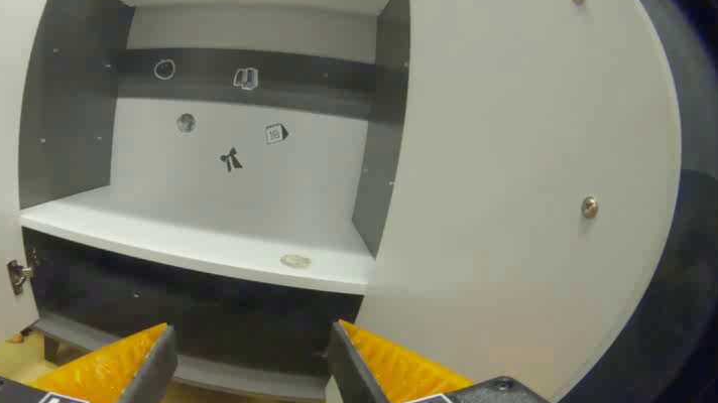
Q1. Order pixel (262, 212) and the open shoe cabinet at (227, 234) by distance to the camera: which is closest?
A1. The open shoe cabinet at (227, 234)

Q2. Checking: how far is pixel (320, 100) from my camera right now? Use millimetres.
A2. 547 mm

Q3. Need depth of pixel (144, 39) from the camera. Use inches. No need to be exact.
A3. 18 in

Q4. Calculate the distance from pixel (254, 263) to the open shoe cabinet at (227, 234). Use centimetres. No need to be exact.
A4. 9 cm

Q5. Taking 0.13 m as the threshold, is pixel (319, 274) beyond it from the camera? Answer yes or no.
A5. Yes

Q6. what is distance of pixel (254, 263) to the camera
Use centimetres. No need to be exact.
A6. 31 cm

